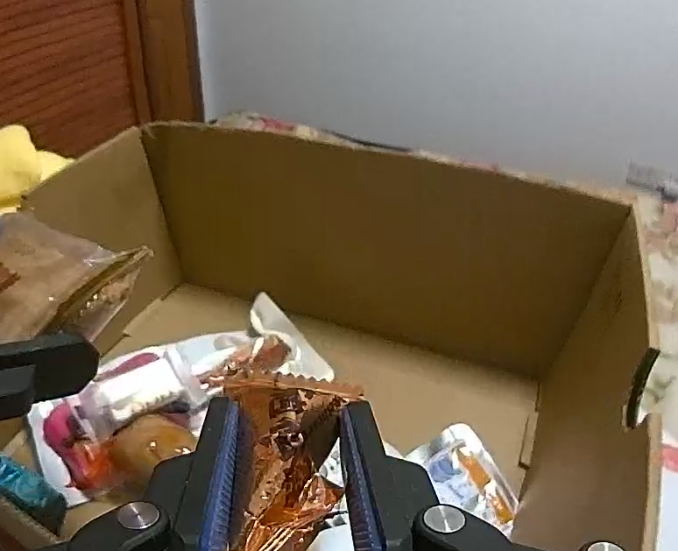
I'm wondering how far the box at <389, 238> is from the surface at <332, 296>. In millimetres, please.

61 millimetres

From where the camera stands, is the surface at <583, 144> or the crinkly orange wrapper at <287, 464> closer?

the crinkly orange wrapper at <287, 464>

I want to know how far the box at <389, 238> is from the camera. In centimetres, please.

30.9 centimetres

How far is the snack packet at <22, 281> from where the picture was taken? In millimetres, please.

141 millimetres

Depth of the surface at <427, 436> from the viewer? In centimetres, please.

28.5 centimetres

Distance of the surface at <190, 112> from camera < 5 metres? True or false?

true

